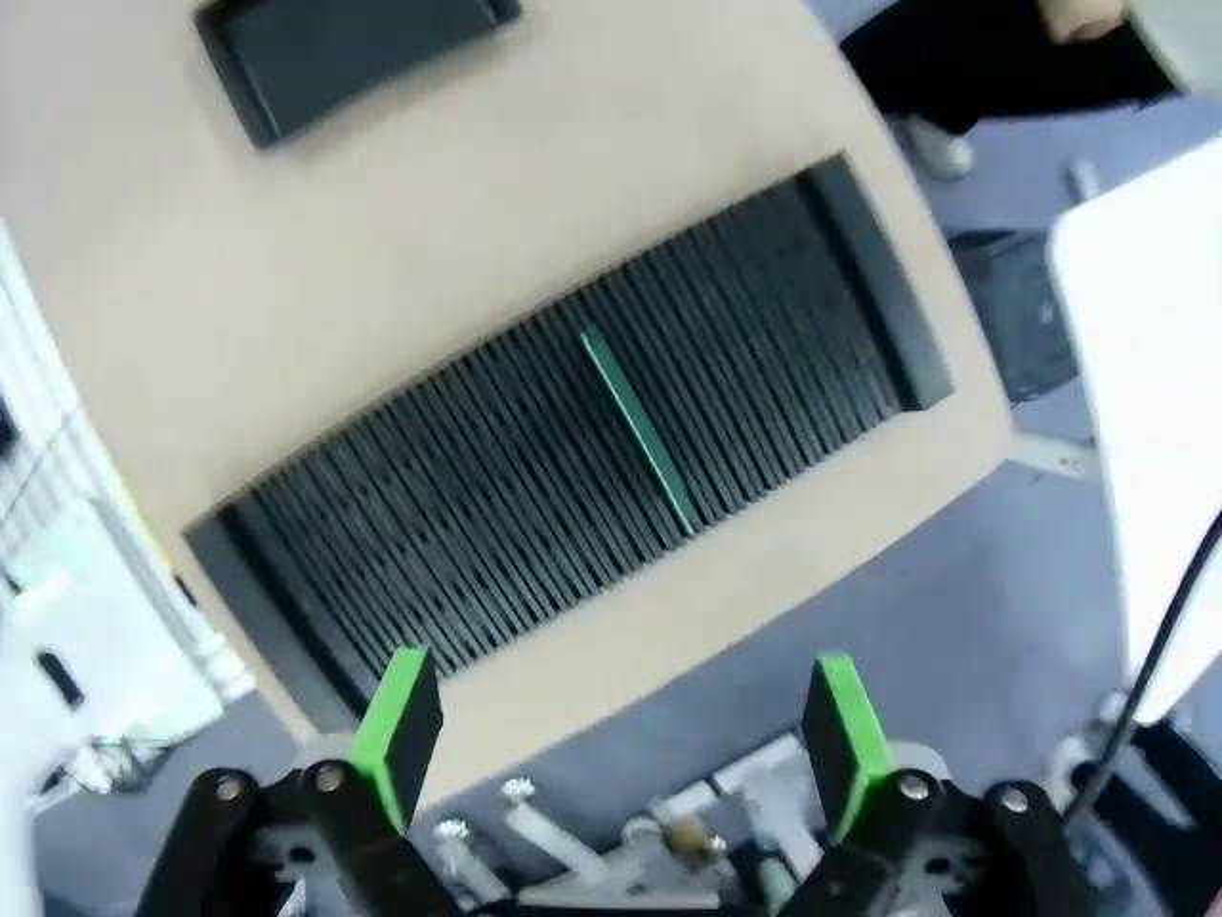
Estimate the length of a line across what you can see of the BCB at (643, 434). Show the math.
Physical span ≈ 14.2 cm
Opposite edges: (587, 330), (694, 526)
Span in pixels = √((694 - 587)² + (526 - 330)²) = 223 px
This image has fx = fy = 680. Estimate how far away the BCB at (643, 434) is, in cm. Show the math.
Distance = focal length · physical span / span in pixels = 680 · 14.2 / 223 = 43.3 cm
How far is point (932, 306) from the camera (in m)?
0.46
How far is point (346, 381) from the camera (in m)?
0.41
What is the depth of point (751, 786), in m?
1.50
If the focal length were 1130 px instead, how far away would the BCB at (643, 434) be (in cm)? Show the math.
Distance = focal length · physical span / span in pixels = 1130 · 14.2 / 223 = 72.0 cm
